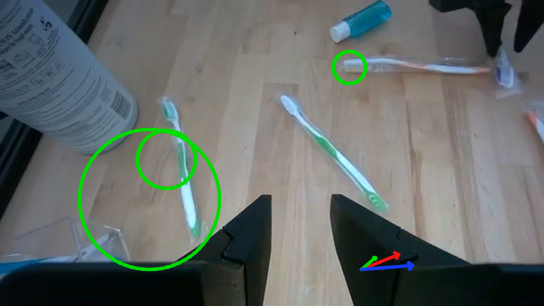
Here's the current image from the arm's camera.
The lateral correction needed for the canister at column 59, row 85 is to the left.
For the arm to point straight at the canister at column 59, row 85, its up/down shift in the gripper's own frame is 3 cm up.
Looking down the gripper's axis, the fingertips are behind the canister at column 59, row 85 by 17 cm.
